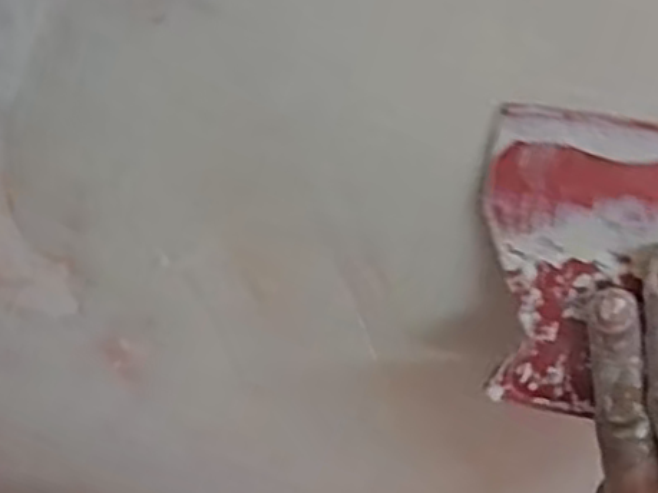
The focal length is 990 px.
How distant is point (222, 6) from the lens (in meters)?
0.283

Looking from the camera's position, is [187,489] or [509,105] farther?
[187,489]

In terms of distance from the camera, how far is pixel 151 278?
0.367 meters

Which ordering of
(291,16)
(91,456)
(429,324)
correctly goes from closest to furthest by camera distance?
(291,16) < (429,324) < (91,456)

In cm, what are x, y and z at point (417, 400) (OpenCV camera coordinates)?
(3.4, 5.9, 37.7)

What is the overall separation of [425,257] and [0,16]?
0.465 feet

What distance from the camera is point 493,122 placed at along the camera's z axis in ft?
0.932

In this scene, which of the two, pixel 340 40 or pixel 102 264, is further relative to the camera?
pixel 102 264

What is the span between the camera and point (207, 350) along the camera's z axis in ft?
1.299

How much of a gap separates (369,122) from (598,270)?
84 mm

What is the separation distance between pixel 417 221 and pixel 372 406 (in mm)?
103

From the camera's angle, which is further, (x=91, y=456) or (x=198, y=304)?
(x=91, y=456)

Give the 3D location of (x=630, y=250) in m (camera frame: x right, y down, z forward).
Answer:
(0.092, 0.001, 0.296)

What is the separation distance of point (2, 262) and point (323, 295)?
11.9cm

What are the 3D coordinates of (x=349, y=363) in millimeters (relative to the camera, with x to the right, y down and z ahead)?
(8, 45, 378)

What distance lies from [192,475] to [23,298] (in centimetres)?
12.7

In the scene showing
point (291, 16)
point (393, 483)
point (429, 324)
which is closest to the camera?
point (291, 16)

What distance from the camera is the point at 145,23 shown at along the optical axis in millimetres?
289

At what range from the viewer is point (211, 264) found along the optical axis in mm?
360

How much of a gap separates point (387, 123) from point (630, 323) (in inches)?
3.75

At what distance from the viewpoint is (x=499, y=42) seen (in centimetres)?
26.8

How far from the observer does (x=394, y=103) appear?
29.1 centimetres

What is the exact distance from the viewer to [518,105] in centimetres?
27.9
